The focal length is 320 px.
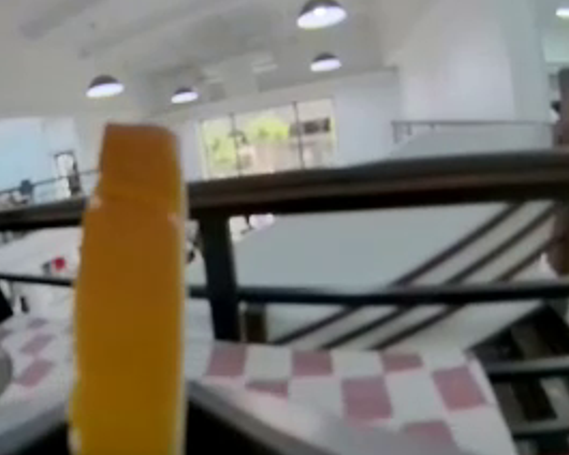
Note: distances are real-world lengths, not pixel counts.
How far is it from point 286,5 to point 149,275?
5743 mm

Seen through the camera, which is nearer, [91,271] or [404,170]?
[91,271]

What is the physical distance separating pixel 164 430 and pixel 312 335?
2.02 m

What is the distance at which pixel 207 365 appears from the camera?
48.9 cm

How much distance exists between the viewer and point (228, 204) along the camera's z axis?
559 mm

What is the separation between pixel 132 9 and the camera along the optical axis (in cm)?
385.2

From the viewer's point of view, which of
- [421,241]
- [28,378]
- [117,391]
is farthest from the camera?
[421,241]

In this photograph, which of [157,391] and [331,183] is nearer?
[157,391]

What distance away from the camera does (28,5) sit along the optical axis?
2.77 meters

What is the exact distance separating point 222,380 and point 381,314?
1647 millimetres

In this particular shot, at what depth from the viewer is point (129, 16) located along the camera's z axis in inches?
157.44

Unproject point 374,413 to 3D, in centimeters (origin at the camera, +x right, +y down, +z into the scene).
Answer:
(12.8, 22.8, 40.5)

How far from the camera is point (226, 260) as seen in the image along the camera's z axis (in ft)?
1.99

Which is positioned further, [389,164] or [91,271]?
[389,164]

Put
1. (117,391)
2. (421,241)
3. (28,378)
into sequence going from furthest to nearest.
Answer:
(421,241) > (28,378) > (117,391)

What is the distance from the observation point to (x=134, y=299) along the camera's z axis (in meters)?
0.06

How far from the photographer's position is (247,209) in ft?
1.84

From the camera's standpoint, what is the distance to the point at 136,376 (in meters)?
0.06

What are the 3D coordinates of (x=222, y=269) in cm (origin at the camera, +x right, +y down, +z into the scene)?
(-11.5, 8.0, 61.3)

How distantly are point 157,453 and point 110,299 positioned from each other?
3.7 centimetres

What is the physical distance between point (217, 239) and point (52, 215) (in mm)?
410

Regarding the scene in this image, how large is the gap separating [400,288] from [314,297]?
0.500 feet

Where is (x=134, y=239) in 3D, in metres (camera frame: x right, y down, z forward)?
(-0.033, 0.003, 0.068)
